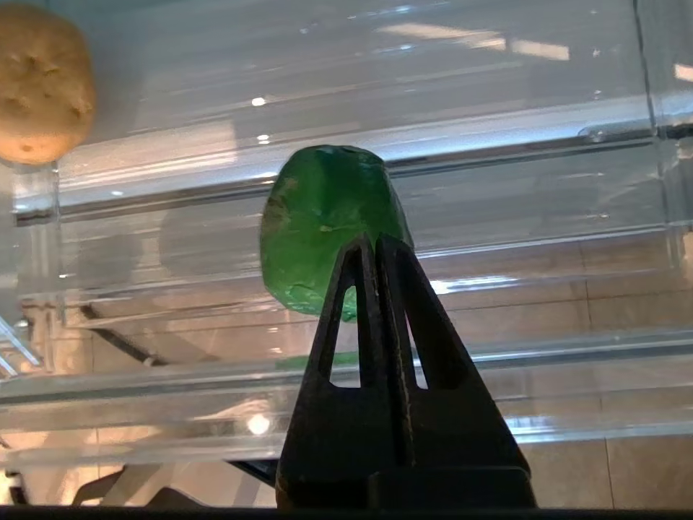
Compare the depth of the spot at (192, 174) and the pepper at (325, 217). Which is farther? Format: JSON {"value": "spot at (192, 174)"}
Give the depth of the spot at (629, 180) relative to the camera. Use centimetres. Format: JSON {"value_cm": 29}
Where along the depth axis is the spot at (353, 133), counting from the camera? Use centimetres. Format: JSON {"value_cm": 31}
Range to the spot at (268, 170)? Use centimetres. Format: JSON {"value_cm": 32}
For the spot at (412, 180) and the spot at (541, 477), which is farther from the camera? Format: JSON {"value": "spot at (541, 477)"}
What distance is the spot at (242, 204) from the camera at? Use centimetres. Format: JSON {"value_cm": 32}
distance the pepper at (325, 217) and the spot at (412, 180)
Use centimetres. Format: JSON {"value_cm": 18}
